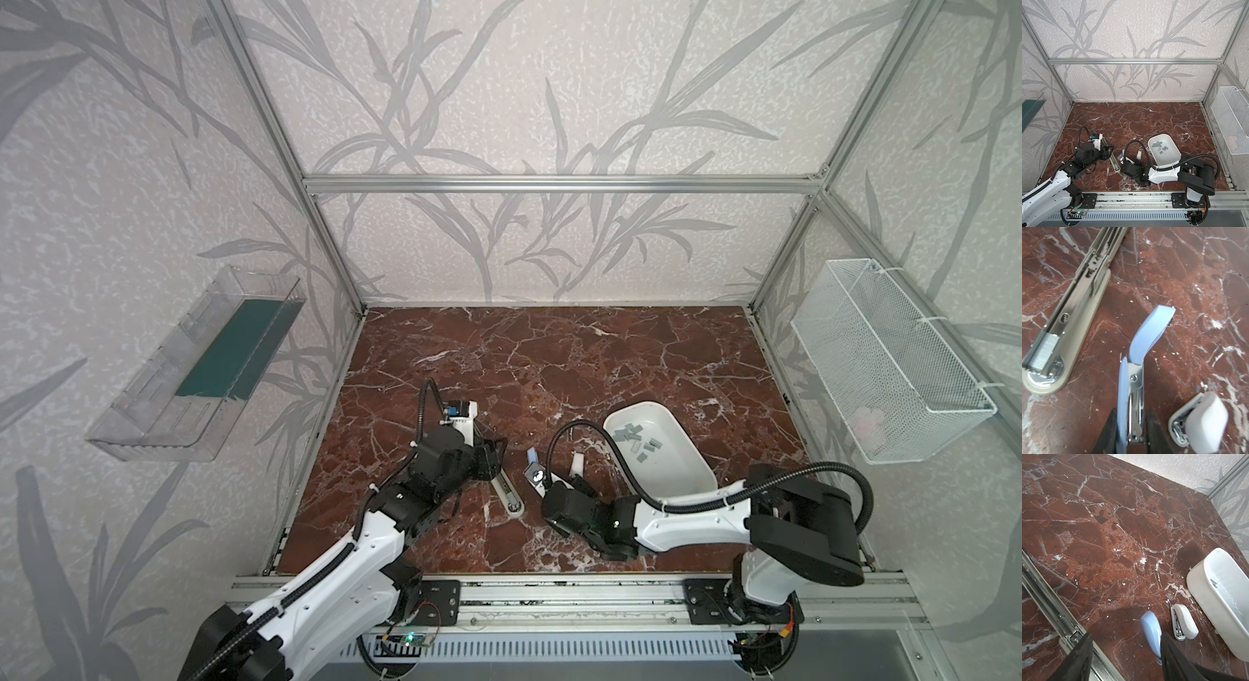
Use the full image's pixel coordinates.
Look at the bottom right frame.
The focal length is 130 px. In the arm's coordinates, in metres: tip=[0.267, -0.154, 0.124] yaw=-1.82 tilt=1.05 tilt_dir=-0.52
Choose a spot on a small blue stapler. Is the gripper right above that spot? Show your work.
Small blue stapler: pixel (1152, 630)
Spot straight below the gripper: (1091, 643)
Offset right in the picture ≈ 0.071 m
Offset up in the picture ≈ 0.014 m
Picture right, in the arm's axes = (cos(yaw), sin(yaw)) = (cos(-1.82), sin(-1.82)) = (-0.247, -0.969)
Picture up, in the arm's axes = (-sin(yaw), cos(yaw)) = (0.969, -0.247)
Move = offset right * picture right + offset up * picture up = 0.071 * (-0.247, -0.969) + 0.014 * (0.969, -0.247) = (-0.004, -0.072) m
Goal = tip + move = (0.267, -0.154) + (-0.004, -0.072) = (0.263, -0.226) m
Distance to move = sqrt((-0.004)^2 + (-0.072)^2) = 0.072 m
Lined up (within 0.02 m)? 0.072 >= 0.02, so no
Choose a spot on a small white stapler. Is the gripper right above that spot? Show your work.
Small white stapler: pixel (1185, 623)
Spot straight below the gripper: (1091, 643)
Offset right in the picture ≈ 0.159 m
Offset up in the picture ≈ 0.030 m
Picture right, in the arm's axes = (cos(yaw), sin(yaw)) = (cos(-1.82), sin(-1.82)) = (-0.247, -0.969)
Picture up, in the arm's axes = (-sin(yaw), cos(yaw)) = (0.969, -0.247)
Move = offset right * picture right + offset up * picture up = 0.159 * (-0.247, -0.969) + 0.030 * (0.969, -0.247) = (-0.010, -0.161) m
Goal = tip + move = (0.267, -0.154) + (-0.010, -0.161) = (0.257, -0.315) m
Distance to move = sqrt((-0.010)^2 + (-0.161)^2) = 0.161 m
Lined up (within 0.02 m)? 0.161 >= 0.02, so no
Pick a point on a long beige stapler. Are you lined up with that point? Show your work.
Long beige stapler: pixel (1037, 582)
Spot straight below the gripper: (1091, 643)
Offset right in the picture ≈ -0.083 m
Offset up in the picture ≈ 0.063 m
Picture right, in the arm's axes = (cos(yaw), sin(yaw)) = (cos(-1.82), sin(-1.82)) = (-0.247, -0.969)
Picture up, in the arm's axes = (-sin(yaw), cos(yaw)) = (0.969, -0.247)
Move = offset right * picture right + offset up * picture up = -0.083 * (-0.247, -0.969) + 0.063 * (0.969, -0.247) = (0.082, 0.065) m
Goal = tip + move = (0.267, -0.154) + (0.082, 0.065) = (0.349, -0.089) m
Distance to move = sqrt(0.082^2 + 0.065^2) = 0.105 m
Lined up (within 0.02 m)? 0.105 >= 0.02, so no
